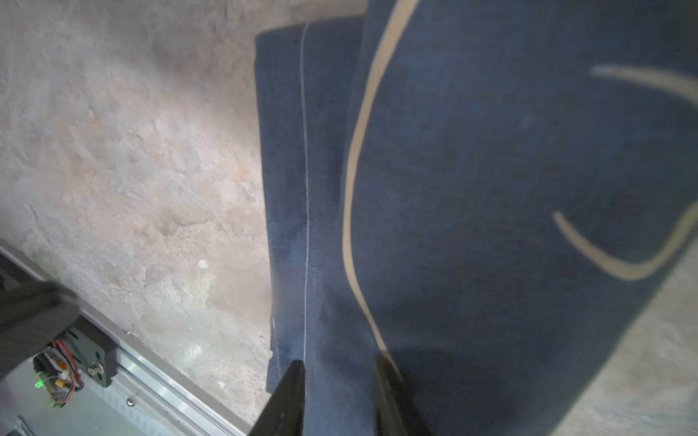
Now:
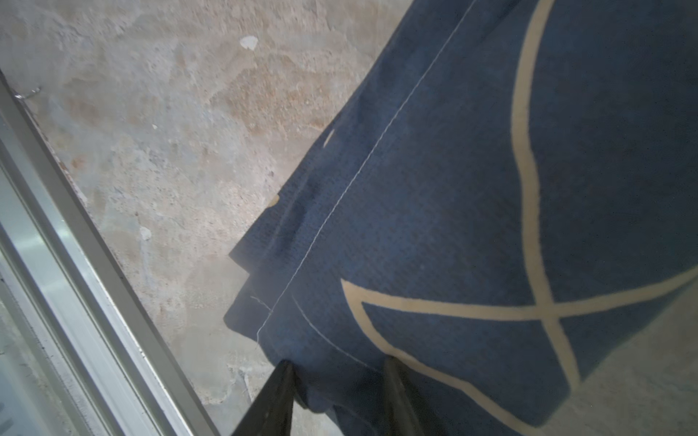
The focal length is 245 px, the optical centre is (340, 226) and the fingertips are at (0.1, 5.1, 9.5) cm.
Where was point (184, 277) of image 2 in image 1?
[253, 402]
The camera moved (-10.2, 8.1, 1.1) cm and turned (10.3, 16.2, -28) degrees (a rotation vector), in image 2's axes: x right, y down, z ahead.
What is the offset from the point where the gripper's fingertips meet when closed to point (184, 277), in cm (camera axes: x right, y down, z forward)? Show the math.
In image 1: (253, 402)
Lens distortion: small, but non-square pixels can throw off triangulation
Estimated depth ~ 13.9 cm
Right of the camera ~ -8.8 cm
Down from the camera ~ 2.7 cm
Offset = (right, down, depth) - fingertips = (-8.8, 2.7, 13.9) - (0.1, 5.1, 9.5) = (-8.9, -2.4, 4.4) cm
If I closed now, would that point be between the fingertips? no
